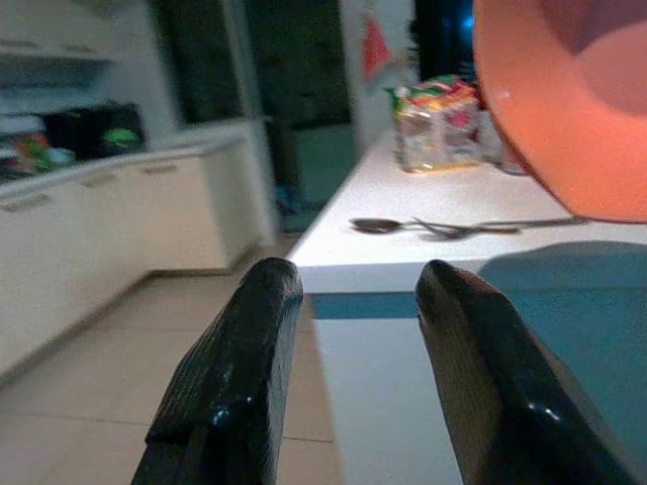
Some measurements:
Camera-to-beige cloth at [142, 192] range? I can't tell, because I don't see any beige cloth.
